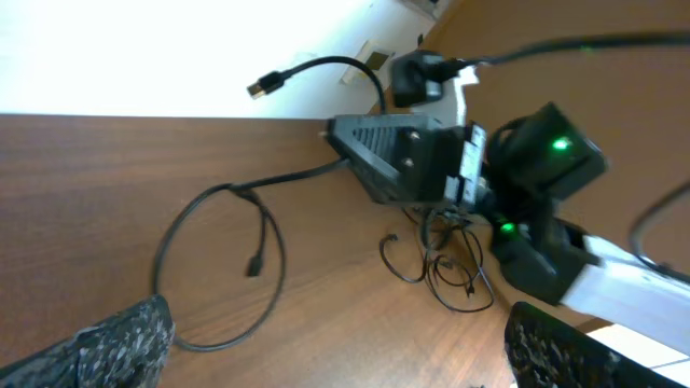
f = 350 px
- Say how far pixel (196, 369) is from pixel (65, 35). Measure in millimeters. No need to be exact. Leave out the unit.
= 470
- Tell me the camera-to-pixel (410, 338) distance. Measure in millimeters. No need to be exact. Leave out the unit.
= 665
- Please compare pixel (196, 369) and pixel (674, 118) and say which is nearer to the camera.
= pixel (196, 369)
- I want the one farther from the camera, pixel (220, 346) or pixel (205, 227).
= pixel (205, 227)
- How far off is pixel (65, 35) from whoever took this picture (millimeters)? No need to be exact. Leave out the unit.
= 462
